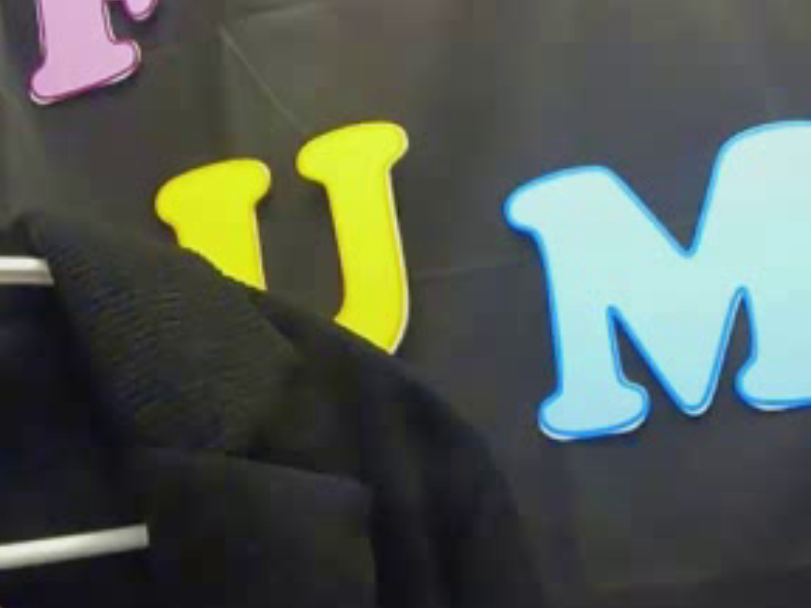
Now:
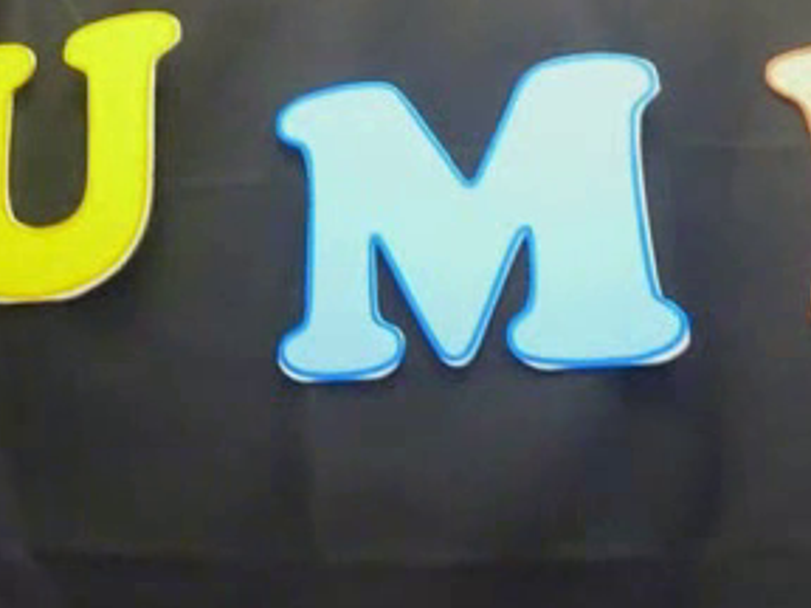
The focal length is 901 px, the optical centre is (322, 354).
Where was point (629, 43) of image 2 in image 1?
[806, 104]
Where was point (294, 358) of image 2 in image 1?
[553, 422]
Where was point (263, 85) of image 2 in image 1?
[486, 176]
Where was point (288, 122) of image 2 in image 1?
[516, 210]
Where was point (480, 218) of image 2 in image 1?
[700, 282]
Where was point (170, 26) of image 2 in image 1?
[397, 135]
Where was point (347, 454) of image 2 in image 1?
[606, 497]
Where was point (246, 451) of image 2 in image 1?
[517, 503]
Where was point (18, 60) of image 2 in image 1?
[252, 174]
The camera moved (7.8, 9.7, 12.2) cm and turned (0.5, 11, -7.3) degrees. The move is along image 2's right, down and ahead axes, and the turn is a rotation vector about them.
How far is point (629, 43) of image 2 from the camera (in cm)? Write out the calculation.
Match in image 1: (806, 104)
Lens distortion: too large to triangulate
Depth by eye ≈ 75.5 cm
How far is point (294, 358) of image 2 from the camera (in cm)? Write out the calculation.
Match in image 1: (553, 422)
Lens distortion: too large to triangulate
Depth by eye ≈ 77.3 cm
